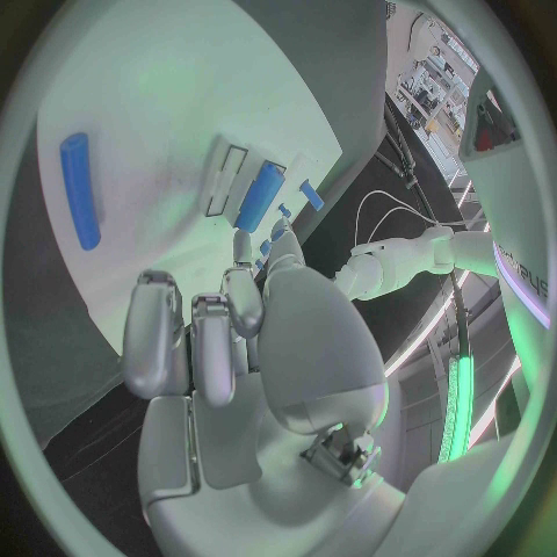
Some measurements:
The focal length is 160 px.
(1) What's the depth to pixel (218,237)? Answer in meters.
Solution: 0.19
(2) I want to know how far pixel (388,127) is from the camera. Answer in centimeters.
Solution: 42
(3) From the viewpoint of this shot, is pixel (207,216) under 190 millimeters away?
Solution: yes
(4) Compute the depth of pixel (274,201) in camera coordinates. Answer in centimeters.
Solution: 21
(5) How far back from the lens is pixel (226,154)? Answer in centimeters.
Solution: 10
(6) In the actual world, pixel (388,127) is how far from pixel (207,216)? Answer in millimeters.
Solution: 760
